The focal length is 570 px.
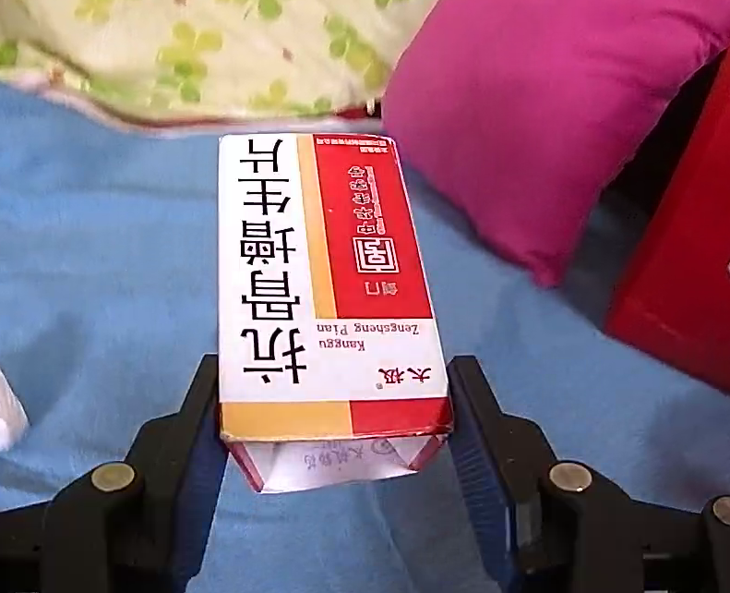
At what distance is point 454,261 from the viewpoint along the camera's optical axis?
0.52 m

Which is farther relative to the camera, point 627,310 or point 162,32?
point 162,32

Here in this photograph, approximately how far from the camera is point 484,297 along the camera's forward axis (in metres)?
0.48

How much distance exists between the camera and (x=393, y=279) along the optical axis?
12.3 cm

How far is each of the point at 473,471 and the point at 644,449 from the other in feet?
1.12

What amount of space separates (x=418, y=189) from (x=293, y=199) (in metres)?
0.52

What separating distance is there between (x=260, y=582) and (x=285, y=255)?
22.3 centimetres

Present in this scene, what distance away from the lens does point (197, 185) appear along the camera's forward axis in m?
0.58

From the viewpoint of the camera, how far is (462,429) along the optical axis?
0.350ft

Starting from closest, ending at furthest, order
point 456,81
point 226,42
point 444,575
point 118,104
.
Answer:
point 444,575 → point 456,81 → point 118,104 → point 226,42

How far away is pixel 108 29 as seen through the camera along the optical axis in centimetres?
69.2

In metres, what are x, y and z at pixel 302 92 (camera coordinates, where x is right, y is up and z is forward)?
(-0.094, 0.306, 0.814)

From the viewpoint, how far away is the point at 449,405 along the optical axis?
0.363 feet

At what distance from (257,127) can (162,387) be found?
47.9cm

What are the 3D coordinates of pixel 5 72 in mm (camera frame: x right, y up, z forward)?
(-464, 277, 582)

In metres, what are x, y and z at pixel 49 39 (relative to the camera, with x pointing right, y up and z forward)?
(-0.471, 0.372, 0.685)

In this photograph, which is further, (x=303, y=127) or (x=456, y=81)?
(x=303, y=127)

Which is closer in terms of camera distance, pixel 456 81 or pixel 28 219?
pixel 28 219

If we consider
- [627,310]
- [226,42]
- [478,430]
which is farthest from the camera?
[226,42]

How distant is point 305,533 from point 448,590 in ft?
0.28

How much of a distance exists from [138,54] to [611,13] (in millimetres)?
628

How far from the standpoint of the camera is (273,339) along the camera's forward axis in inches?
4.30

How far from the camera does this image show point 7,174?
19.90 inches
